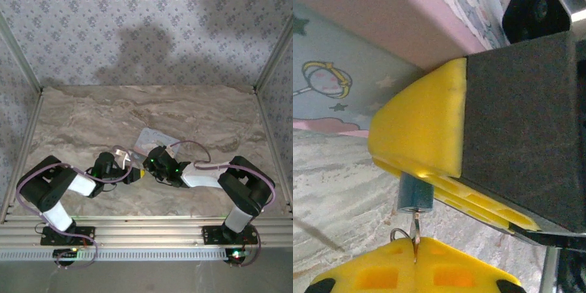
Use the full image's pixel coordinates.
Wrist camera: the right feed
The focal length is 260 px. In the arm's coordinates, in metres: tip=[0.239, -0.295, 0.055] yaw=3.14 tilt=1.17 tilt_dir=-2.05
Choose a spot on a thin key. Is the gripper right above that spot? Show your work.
Thin key: at (415, 236)
Where the gripper would land: (415, 252)
Offset right in the picture ~ -0.007 m
Offset up in the picture ~ 0.004 m
Picture right, in the arm's axes = (cos(yaw), sin(yaw)) = (cos(3.14), sin(3.14)) = (-1.000, 0.002)
Picture up, in the arm's axes = (-sin(yaw), cos(yaw)) = (-0.002, -1.000)
Move = offset right * picture right + offset up * picture up = -0.007 * (-1.000, 0.002) + 0.004 * (-0.002, -1.000) = (0.007, -0.004) m
Target = tip + move = (0.239, -0.295) + (0.007, -0.004) = (0.246, -0.299) m
Distance to move = sqrt(0.007**2 + (-0.004)**2) = 0.008 m
Lined up (within 0.02 m)? 0.008 < 0.02, so yes
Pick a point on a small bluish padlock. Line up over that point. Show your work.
Small bluish padlock: at (415, 193)
Where the gripper would land: (415, 252)
Offset right in the picture ~ -0.010 m
Offset up in the picture ~ 0.018 m
Picture right, in the arm's axes = (cos(yaw), sin(yaw)) = (cos(3.14), sin(3.14)) = (-1.000, 0.002)
Picture up, in the arm's axes = (-sin(yaw), cos(yaw)) = (-0.002, -1.000)
Move = offset right * picture right + offset up * picture up = -0.010 * (-1.000, 0.002) + 0.018 * (-0.002, -1.000) = (0.010, -0.018) m
Target = tip + move = (0.239, -0.295) + (0.010, -0.018) = (0.249, -0.313) m
Distance to move = sqrt(0.010**2 + (-0.018)**2) = 0.021 m
Lined up to begin with (within 0.02 m)? 0.021 >= 0.02, so no
